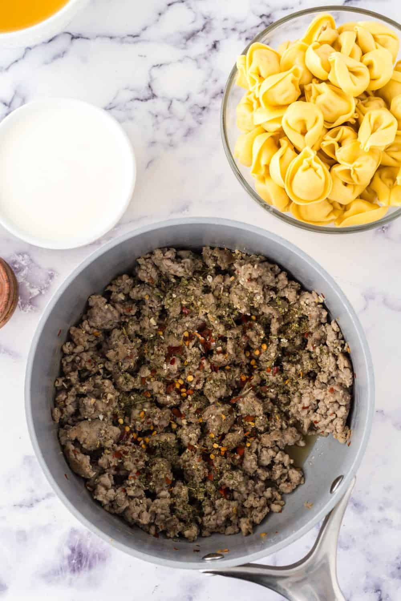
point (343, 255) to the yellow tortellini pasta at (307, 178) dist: 0.117 meters
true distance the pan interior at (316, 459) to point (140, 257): 0.197 meters
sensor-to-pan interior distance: 0.641 meters
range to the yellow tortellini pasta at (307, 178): 0.587 meters
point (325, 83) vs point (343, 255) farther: point (343, 255)
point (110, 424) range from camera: 0.633 meters
